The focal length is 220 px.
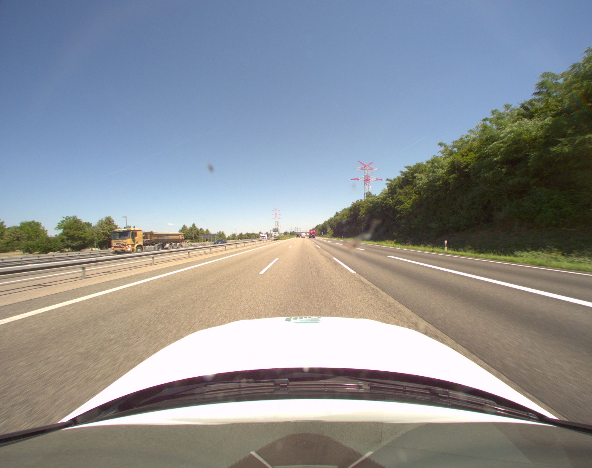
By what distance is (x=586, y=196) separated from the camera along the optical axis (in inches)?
470

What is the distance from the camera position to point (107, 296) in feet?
19.3

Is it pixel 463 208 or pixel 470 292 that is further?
pixel 463 208

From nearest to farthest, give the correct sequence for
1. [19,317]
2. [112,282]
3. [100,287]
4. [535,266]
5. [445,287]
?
[19,317], [445,287], [100,287], [112,282], [535,266]

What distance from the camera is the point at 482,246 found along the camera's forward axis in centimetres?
1623

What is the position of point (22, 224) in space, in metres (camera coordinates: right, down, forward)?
(-97.72, -3.01, 77.82)

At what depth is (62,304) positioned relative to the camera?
5.28 meters

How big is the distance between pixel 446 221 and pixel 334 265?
58.9ft

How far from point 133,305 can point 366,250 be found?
18122 mm

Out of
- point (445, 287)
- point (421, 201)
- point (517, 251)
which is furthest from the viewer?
point (421, 201)

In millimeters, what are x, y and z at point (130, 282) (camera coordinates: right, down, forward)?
(-6032, 1745, 7886)

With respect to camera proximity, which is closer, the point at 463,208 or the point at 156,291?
the point at 156,291

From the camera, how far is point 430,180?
23958 millimetres

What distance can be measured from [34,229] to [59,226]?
4411 cm

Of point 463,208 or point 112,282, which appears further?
point 463,208

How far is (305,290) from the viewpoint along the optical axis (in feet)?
20.5

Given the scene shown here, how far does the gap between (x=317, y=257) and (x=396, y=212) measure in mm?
25502

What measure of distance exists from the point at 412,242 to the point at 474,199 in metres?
8.49

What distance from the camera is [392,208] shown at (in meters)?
36.9

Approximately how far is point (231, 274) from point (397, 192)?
118 feet

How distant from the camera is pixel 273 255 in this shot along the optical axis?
708 inches

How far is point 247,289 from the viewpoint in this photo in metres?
6.46

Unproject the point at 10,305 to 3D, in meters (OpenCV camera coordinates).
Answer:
(-6.98, 1.73, 5.34)
